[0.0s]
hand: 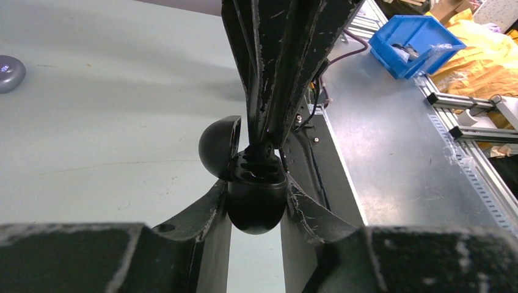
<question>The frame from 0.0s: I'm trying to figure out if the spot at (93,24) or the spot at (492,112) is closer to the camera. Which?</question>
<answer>spot at (93,24)</answer>
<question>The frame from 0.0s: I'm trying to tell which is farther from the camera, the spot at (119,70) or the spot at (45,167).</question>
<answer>spot at (119,70)</answer>
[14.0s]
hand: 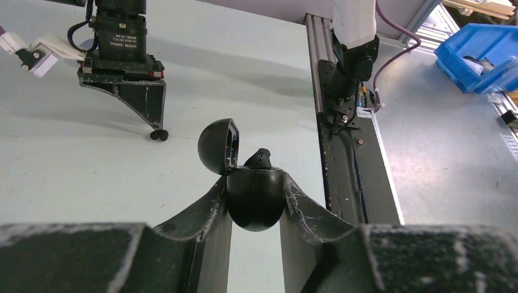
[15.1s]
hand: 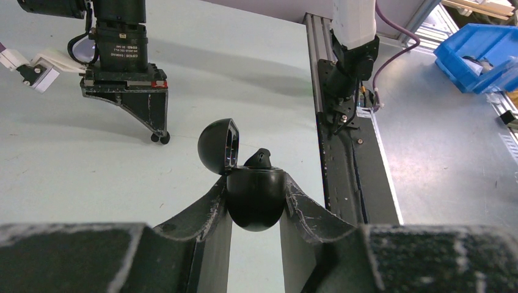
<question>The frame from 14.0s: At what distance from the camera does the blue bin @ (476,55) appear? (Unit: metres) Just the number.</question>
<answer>0.773</answer>
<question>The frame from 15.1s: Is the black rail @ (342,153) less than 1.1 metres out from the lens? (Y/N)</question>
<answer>Y</answer>
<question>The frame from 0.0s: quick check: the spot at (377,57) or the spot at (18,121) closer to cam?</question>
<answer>spot at (18,121)</answer>
